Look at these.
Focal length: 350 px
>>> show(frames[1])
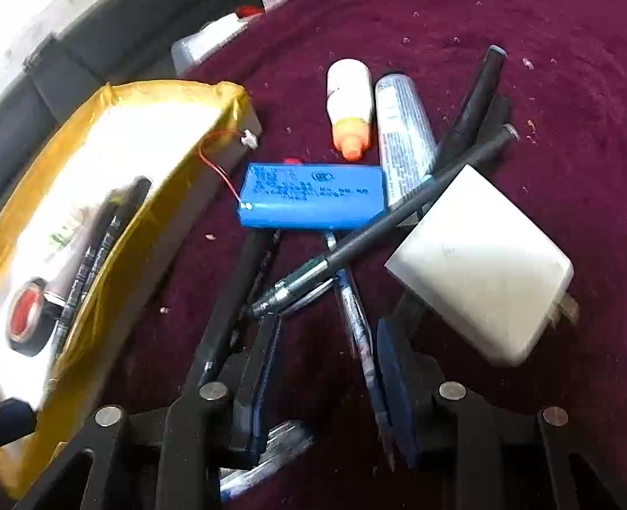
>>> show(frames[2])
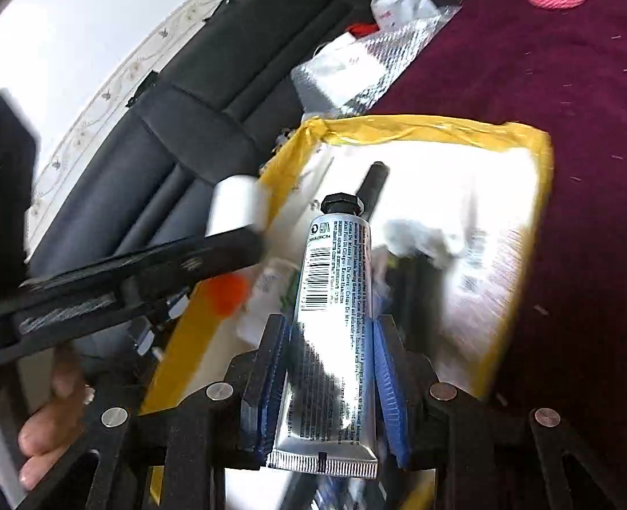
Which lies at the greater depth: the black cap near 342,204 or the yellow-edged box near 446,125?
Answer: yellow-edged box
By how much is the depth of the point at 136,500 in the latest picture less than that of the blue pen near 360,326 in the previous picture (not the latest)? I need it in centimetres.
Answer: 8.4
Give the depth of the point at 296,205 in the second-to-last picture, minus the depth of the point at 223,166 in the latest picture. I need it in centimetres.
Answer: -81.5
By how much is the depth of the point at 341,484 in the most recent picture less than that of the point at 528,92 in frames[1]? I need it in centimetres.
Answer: 3.1
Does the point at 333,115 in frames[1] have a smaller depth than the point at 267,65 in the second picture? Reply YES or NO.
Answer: YES.
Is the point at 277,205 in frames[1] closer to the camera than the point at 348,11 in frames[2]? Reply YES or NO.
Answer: YES.
